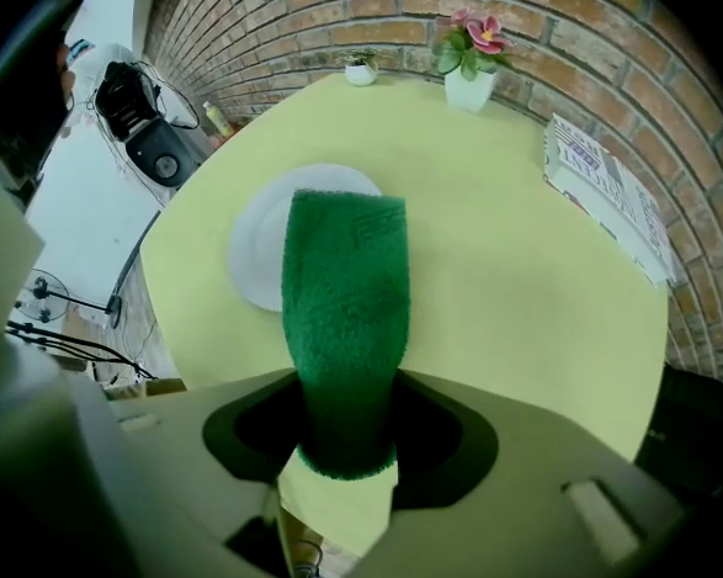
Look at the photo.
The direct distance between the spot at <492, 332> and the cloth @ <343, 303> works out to 120mm.
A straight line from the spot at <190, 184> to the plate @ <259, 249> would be 269mm long.
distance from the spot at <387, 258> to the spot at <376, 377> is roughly 49mm
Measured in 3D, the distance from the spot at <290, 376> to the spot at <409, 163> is 216mm.
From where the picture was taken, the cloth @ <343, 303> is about 69mm away.
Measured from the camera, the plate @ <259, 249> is 160mm away.
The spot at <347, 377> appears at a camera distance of 72mm.
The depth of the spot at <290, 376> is 76mm.
